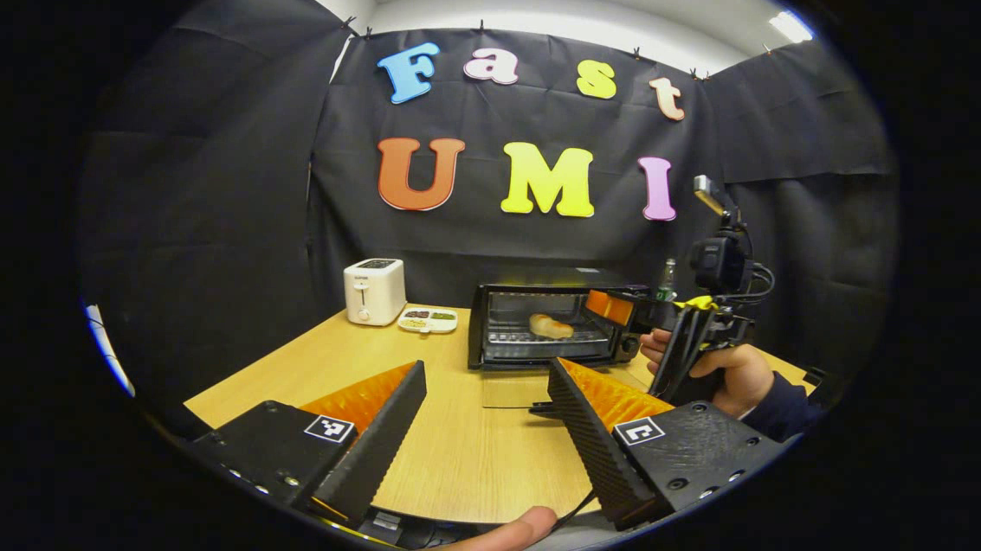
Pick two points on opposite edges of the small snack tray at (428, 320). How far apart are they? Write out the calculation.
Actual size ~ 15.3 cm
Edges: (396, 320), (458, 320)
Size in the image = 458 - 396 = 62 px
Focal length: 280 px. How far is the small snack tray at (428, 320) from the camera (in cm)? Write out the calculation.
Depth = focal length * actual size / size in the image = 280 * 15.3 / 62 = 69.1 cm
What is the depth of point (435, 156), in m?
0.90
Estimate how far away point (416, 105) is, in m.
0.88
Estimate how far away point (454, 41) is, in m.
0.87
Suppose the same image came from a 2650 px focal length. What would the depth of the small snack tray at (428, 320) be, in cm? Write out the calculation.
Depth = focal length * actual size / size in the image = 2650 * 15.3 / 62 = 654.0 cm
